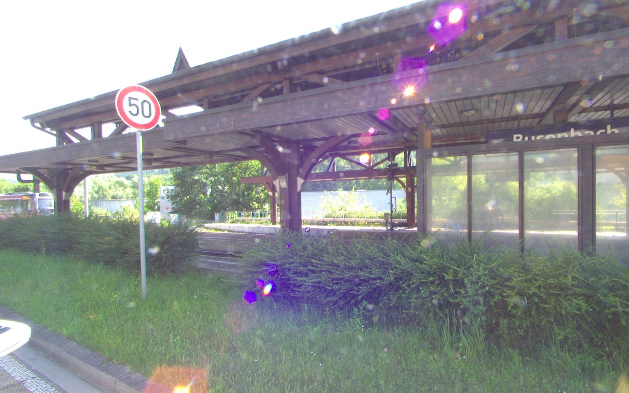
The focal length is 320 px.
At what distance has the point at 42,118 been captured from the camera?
36.9ft

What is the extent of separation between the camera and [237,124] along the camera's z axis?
5412 millimetres

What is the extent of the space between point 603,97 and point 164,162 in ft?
33.3

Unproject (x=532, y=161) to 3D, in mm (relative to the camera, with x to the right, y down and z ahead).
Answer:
(2694, -488, 3976)

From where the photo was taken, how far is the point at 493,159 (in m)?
4.19

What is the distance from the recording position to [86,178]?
502 inches

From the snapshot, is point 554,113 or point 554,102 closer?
point 554,102

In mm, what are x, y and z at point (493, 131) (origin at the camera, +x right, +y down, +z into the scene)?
(3490, -1341, 6275)

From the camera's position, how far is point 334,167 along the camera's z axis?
847 inches

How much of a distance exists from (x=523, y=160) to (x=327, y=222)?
19.5 meters

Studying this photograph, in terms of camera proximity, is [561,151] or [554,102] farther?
[554,102]

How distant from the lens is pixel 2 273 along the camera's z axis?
19.2 ft

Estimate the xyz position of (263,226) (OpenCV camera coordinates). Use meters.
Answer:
(-3.64, 1.65, 22.76)

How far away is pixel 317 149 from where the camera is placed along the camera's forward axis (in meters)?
6.90

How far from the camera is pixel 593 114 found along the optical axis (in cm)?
504

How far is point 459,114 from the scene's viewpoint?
4.88m

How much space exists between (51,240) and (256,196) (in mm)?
22391

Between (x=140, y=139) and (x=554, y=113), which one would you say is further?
(x=140, y=139)

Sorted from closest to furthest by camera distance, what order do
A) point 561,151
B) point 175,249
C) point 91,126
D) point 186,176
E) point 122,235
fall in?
point 561,151, point 175,249, point 122,235, point 91,126, point 186,176

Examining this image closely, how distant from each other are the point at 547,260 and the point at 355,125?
335cm

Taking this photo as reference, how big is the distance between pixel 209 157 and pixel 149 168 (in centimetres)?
452

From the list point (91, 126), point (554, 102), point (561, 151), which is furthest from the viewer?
point (91, 126)

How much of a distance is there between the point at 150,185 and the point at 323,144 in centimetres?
6885
